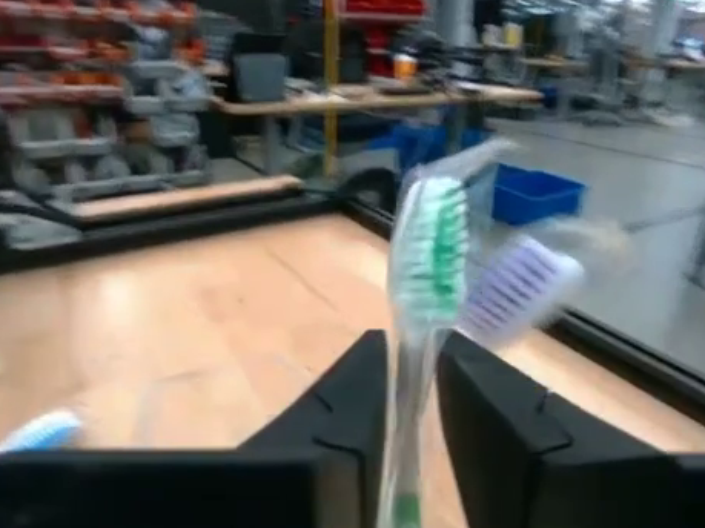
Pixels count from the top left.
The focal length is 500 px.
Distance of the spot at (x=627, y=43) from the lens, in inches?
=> ~208.8 inches
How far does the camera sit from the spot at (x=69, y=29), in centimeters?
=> ~172.5 centimeters
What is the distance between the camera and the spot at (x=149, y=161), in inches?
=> ~77.3 inches
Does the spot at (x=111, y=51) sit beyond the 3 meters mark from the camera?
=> No
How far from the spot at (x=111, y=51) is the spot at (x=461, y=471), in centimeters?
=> ~204.6 centimeters
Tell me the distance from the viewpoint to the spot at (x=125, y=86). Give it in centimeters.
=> ~181.2 centimeters
